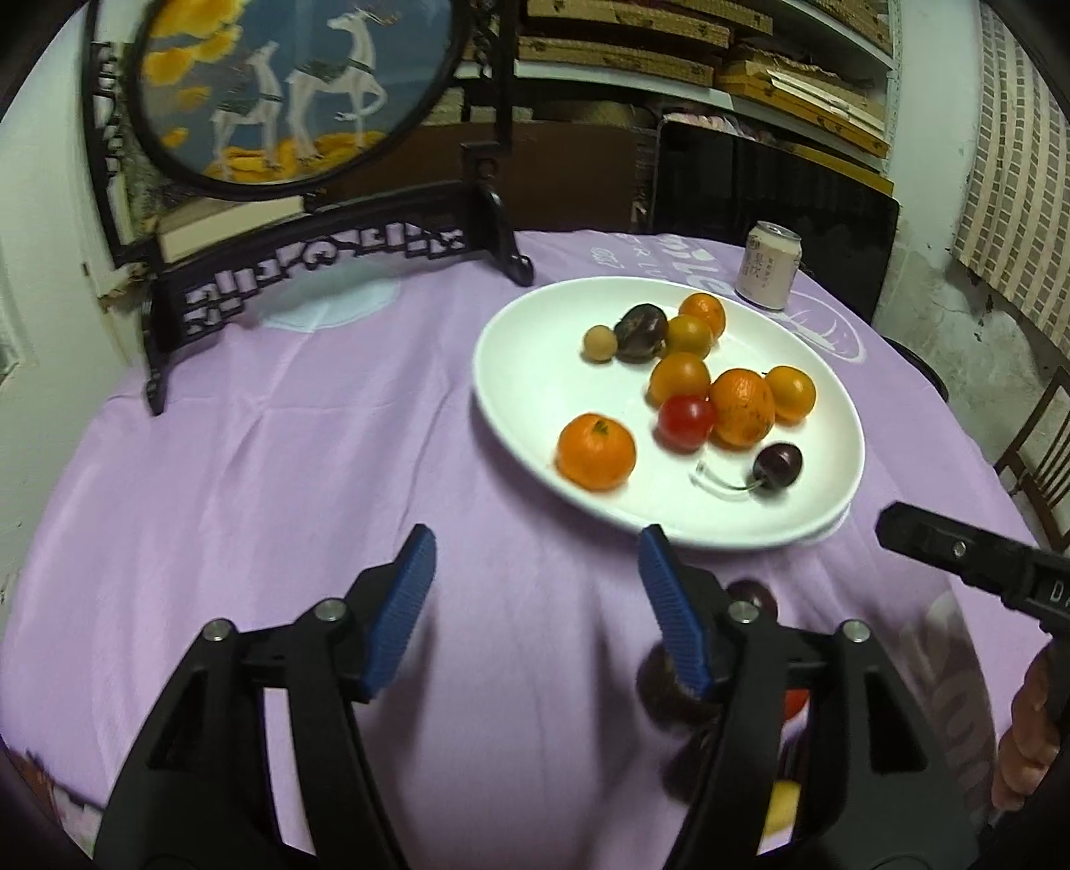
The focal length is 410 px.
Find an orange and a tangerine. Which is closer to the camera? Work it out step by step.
Orange: pixel (596, 448), depth ≈ 18.7 cm
Tangerine: pixel (703, 306), depth ≈ 28.9 cm
Depths: 18.7 < 28.9
Closer to the camera: orange
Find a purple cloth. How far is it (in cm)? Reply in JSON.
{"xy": [328, 427], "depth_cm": 23.7}
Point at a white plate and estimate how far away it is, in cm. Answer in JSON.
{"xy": [533, 379], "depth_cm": 26.1}
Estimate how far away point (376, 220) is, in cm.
33.5
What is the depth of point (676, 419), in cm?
21.2
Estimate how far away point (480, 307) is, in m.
0.352
